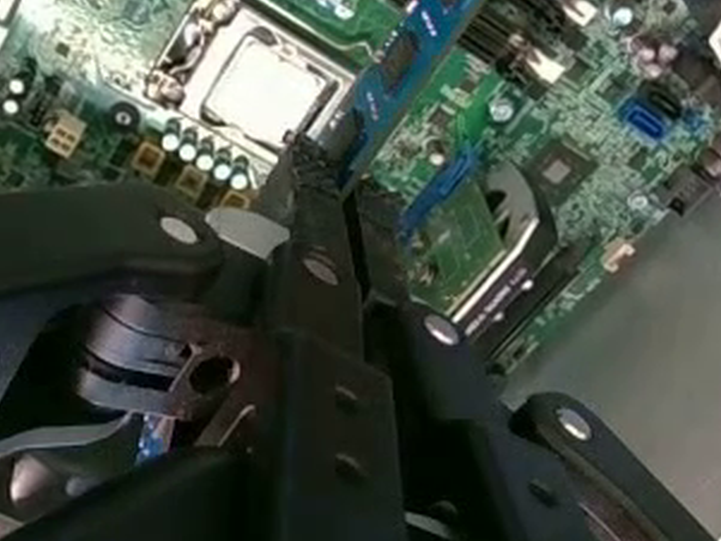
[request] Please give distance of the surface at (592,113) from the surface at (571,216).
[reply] About 4.2 cm
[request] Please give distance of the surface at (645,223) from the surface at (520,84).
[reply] About 8.5 cm
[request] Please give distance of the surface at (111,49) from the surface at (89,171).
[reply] About 4.9 cm
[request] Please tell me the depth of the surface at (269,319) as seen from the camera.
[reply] About 10.7 cm
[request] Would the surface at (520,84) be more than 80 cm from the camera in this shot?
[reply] No
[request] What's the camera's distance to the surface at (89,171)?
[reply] About 35.0 cm
